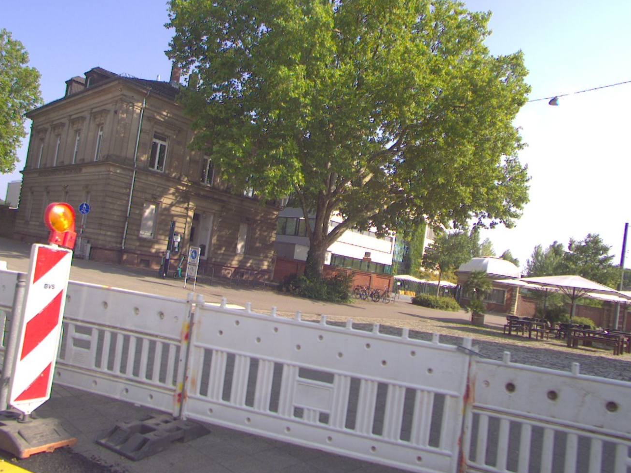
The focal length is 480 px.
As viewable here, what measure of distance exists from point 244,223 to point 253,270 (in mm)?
3302

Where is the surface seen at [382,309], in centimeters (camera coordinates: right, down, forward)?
(391, 415, 2816)

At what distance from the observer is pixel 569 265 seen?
1662 inches

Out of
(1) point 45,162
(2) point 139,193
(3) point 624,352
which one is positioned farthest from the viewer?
(1) point 45,162

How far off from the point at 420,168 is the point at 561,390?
56.2ft

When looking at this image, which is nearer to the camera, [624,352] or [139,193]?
[624,352]

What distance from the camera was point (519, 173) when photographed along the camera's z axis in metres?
27.8

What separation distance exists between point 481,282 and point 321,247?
31.2 feet

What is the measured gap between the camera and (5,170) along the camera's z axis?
40.3 meters

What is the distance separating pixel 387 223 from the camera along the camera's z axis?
1569 inches

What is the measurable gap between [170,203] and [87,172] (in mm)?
5147

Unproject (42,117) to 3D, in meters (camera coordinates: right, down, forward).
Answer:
(-20.36, -8.48, 34.82)

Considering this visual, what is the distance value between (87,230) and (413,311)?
67.1 feet

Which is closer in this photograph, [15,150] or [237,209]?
[237,209]

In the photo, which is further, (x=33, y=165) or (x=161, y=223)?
(x=33, y=165)

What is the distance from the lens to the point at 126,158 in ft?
86.7

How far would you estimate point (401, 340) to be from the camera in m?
13.0

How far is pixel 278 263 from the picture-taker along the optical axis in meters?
36.0

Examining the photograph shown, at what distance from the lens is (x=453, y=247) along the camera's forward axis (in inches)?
1548

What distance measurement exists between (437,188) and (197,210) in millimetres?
14553

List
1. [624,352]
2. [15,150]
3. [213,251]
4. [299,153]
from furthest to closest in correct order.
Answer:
1. [15,150]
2. [213,251]
3. [299,153]
4. [624,352]

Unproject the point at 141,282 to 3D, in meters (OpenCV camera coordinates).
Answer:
(-7.38, 1.88, 19.73)

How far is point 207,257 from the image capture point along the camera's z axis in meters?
30.8
